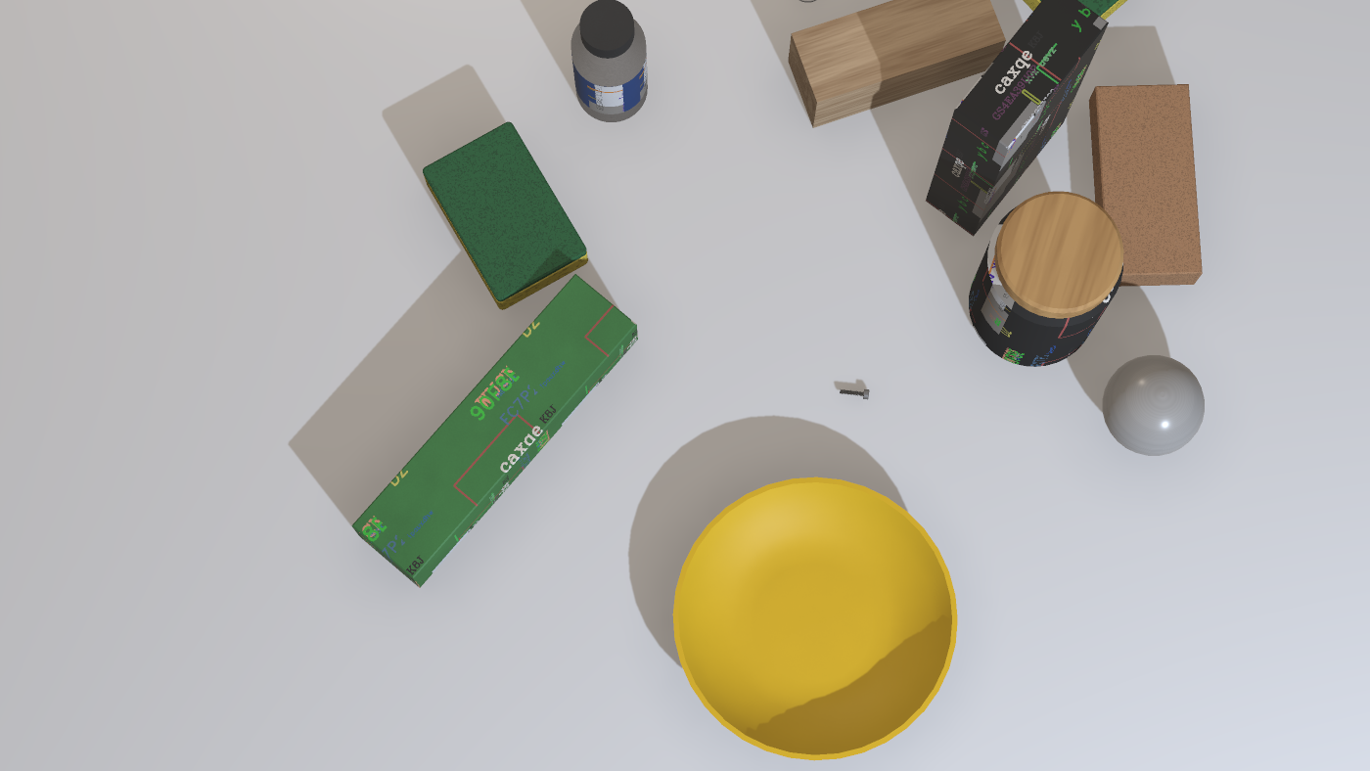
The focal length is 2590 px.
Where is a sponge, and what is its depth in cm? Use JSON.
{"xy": [505, 215], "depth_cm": 148.1}
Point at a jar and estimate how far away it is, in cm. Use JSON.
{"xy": [1046, 278], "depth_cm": 137.6}
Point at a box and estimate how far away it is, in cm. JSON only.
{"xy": [496, 430], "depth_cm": 144.1}
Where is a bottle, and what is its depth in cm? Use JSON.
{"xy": [610, 62], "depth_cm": 143.6}
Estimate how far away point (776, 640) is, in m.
1.450
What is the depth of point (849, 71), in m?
1.479
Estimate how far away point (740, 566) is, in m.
1.456
